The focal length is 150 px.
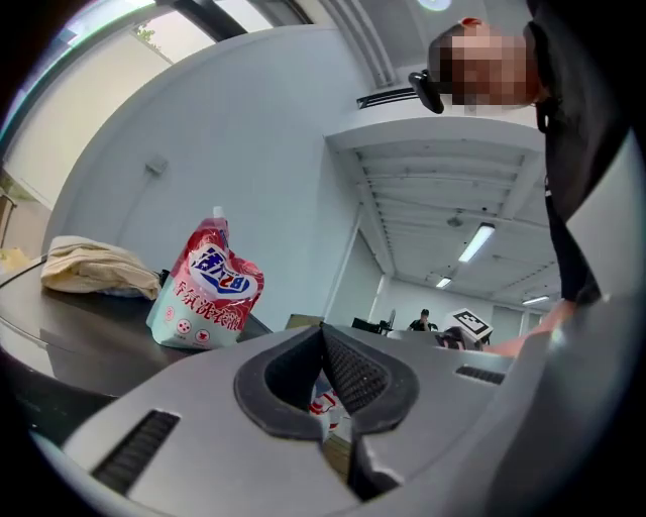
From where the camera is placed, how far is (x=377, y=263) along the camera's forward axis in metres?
4.27

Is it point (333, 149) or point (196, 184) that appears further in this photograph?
point (333, 149)

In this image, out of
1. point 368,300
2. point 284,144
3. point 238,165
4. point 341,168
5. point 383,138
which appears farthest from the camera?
point 368,300

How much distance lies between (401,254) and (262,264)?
12.818ft

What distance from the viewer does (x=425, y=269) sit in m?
4.21

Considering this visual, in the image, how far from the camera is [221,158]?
0.68m

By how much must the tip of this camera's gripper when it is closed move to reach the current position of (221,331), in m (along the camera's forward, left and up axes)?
(0.106, 0.179, -0.078)

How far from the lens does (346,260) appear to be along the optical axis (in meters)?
2.08

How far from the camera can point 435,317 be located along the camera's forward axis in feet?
14.20

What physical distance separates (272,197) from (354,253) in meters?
2.02

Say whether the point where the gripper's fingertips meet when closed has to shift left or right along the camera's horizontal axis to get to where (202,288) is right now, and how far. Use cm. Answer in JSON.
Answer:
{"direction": "left", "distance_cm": 20.1}

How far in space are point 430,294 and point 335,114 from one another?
19.158 feet

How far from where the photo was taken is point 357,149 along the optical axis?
1.61 meters

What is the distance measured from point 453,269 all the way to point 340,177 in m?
4.00

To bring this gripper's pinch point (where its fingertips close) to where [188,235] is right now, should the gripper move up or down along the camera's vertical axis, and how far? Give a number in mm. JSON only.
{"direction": "up", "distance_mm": 150}

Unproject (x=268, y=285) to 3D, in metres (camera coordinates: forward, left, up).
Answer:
(1.138, 0.411, -0.239)

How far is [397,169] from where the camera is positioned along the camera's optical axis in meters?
1.63

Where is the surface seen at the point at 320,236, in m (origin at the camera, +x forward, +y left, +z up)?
(1.565, 0.016, 0.184)

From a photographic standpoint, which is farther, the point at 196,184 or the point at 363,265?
the point at 363,265

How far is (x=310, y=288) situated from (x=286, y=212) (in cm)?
82.5

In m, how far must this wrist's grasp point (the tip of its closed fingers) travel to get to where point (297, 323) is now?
1.50

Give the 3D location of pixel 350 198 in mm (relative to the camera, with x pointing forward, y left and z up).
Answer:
(1959, -386, 755)

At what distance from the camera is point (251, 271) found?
37.6 cm

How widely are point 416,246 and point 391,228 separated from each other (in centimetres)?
86.9

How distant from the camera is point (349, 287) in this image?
2832 millimetres

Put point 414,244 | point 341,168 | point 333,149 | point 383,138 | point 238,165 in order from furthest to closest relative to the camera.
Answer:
point 414,244
point 341,168
point 333,149
point 383,138
point 238,165
